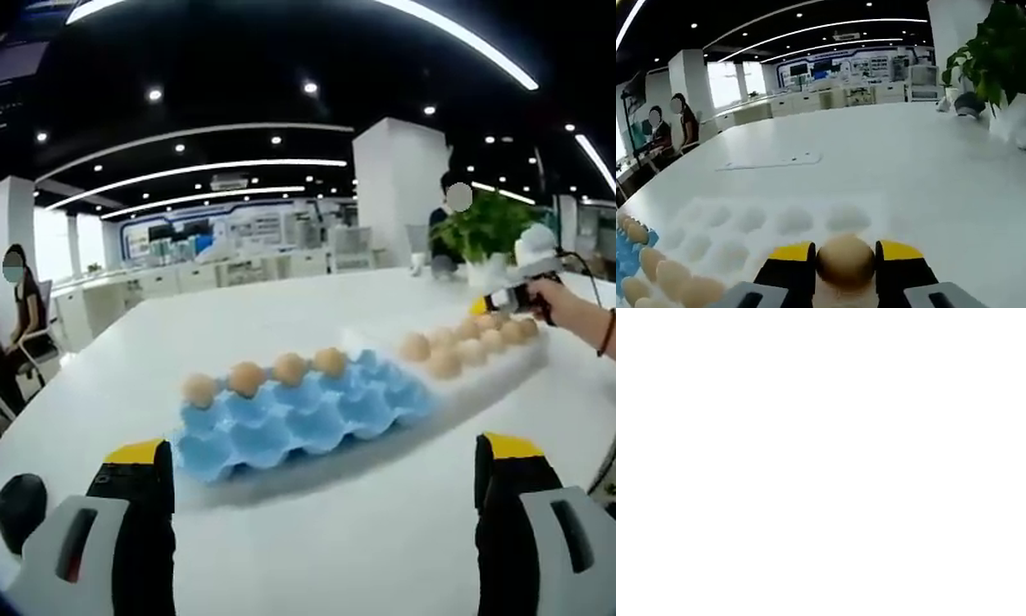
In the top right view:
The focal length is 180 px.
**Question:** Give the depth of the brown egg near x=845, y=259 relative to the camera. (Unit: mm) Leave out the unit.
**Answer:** 88

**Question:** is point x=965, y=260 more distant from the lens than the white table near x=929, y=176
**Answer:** Nope

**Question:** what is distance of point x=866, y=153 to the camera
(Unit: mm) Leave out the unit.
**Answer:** 360

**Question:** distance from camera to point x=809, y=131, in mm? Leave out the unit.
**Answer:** 590

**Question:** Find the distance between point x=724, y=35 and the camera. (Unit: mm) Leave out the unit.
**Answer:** 3209

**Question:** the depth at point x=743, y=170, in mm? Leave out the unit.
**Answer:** 402

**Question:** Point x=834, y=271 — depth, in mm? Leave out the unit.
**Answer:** 86

